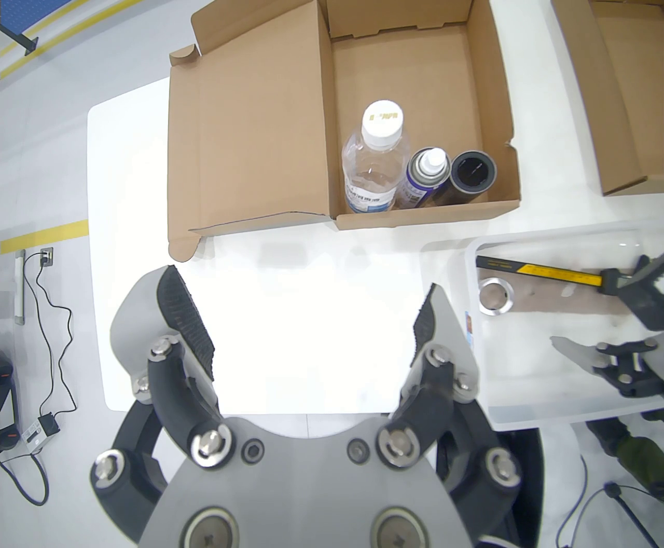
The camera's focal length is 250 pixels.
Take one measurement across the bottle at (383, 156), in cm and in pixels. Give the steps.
Actual span ≈ 6.4 cm
Endpoints: (342, 156), (410, 156)
Apparent span = 410 − 342 = 68 px
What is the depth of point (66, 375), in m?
1.352
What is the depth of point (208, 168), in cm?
37.5
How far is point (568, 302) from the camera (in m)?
0.310
